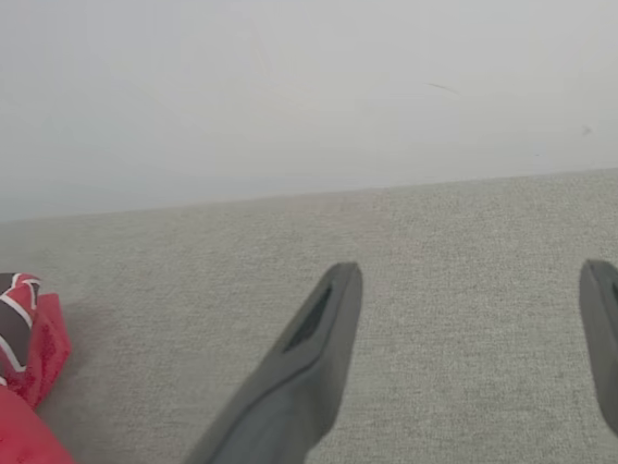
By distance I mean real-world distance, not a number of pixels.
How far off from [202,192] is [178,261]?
0.835ft

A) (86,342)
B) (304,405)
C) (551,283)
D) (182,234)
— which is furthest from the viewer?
(182,234)

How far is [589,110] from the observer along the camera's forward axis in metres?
0.511

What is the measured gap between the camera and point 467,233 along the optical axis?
0.355m

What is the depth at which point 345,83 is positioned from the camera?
21.60 inches

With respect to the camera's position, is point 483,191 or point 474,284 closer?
point 474,284

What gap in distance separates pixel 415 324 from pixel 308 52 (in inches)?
13.11

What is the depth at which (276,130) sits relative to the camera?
1.951ft

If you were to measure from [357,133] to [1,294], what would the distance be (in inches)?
13.92

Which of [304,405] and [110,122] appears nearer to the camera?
[304,405]

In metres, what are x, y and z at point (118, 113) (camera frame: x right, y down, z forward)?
(-0.190, -0.123, 0.617)

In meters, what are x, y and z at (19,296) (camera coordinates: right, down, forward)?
(-0.142, 0.031, 0.322)

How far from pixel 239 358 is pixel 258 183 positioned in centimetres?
34.5

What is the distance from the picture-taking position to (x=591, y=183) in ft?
1.222

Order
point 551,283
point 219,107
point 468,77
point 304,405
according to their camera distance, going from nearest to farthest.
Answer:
point 304,405
point 551,283
point 468,77
point 219,107

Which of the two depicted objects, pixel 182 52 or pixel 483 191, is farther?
pixel 182 52

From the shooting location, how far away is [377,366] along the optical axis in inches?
11.19

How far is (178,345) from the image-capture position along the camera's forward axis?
0.339 metres

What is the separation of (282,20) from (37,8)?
0.225m

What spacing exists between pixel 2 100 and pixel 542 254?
0.566 meters

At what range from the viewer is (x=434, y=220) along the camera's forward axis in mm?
378

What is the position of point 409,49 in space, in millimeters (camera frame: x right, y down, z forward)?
(95, -178, 514)

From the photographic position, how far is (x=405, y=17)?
19.60 inches
